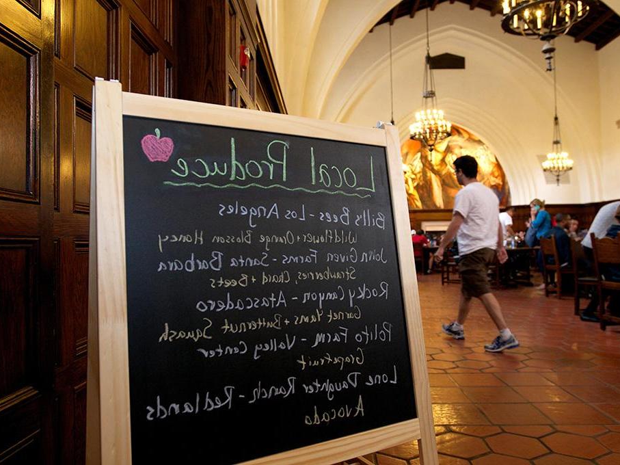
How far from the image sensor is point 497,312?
3570mm

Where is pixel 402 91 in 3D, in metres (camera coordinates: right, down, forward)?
(3.02, -4.62, 15.22)

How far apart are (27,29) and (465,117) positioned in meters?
16.0

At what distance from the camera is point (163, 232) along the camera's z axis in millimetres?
1139

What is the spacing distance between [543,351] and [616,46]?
1325 centimetres

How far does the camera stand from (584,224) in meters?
14.8

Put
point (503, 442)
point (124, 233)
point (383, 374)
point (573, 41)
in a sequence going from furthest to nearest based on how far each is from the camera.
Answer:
point (573, 41) > point (503, 442) > point (383, 374) > point (124, 233)

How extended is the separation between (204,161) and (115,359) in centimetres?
53

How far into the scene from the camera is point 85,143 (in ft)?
5.22

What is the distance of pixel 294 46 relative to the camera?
7.94 meters

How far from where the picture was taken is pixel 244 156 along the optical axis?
1.28 m

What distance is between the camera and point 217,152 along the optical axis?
4.10 ft

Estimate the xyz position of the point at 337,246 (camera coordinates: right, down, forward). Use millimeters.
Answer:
(81, 41, 1378)

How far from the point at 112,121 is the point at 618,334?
4627 millimetres

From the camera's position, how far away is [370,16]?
10.3 m

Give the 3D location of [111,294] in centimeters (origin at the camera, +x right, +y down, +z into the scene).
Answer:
(-44, 14, 104)

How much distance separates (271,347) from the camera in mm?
1213

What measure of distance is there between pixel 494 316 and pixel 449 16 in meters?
13.5

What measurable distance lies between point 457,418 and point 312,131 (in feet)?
5.70

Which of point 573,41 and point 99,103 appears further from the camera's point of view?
point 573,41

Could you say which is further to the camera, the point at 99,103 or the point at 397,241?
the point at 397,241

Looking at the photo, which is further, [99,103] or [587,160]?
[587,160]

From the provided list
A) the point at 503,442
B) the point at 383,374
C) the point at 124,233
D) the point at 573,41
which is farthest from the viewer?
the point at 573,41
